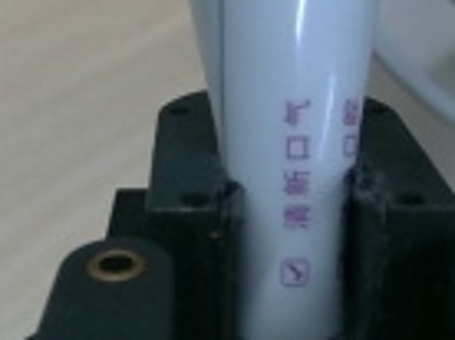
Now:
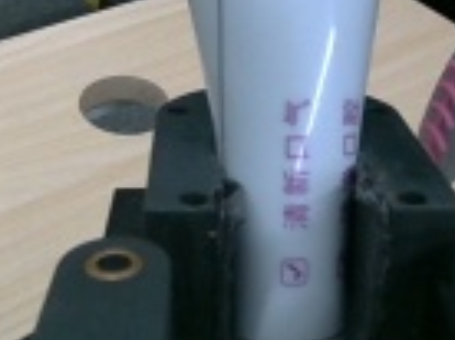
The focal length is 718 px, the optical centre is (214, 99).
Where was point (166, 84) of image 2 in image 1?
out of view
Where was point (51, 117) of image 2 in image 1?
out of view
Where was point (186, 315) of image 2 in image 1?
on the gripper
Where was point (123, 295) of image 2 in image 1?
on the gripper
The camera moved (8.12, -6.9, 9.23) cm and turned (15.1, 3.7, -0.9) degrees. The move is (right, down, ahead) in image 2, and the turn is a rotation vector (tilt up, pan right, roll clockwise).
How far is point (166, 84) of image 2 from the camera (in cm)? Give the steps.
Match in image 1: out of view, so can't triangulate
Estimated depth ≈ 41.5 cm
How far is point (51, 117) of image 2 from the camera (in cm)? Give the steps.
Match in image 1: out of view, so can't triangulate
Estimated depth ≈ 37.7 cm
